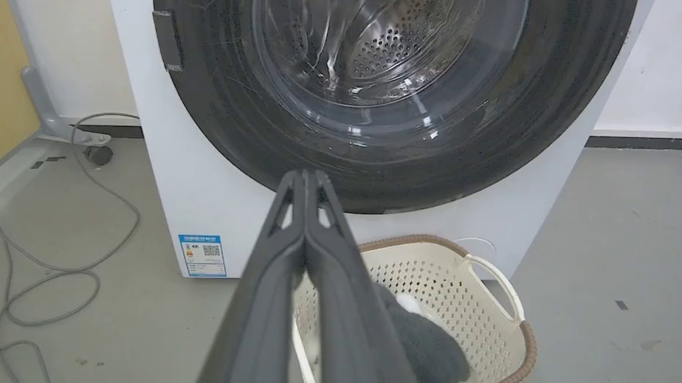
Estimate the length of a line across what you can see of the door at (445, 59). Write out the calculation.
True span ~ 49.1 cm
Opposite edges: (162, 59), (615, 59)
Apparent span = 615 - 162 = 453 px
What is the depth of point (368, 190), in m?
0.50
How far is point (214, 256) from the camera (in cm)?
62.8
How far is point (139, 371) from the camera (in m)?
0.56
